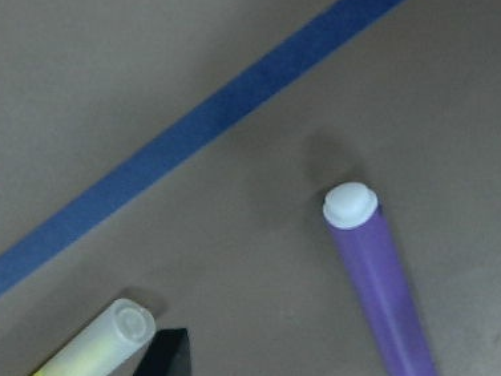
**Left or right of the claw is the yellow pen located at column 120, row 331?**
left

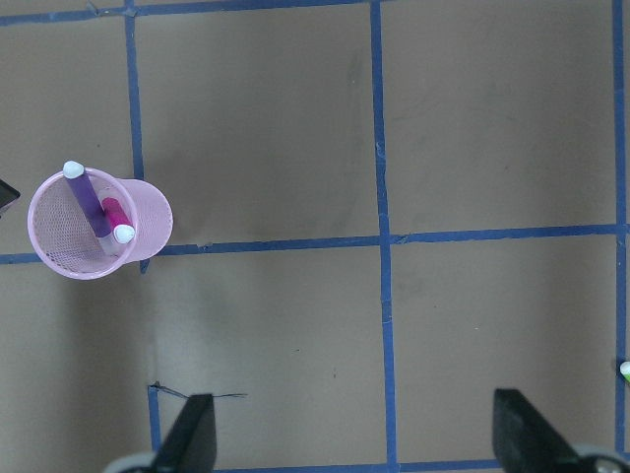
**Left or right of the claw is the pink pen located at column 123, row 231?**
left

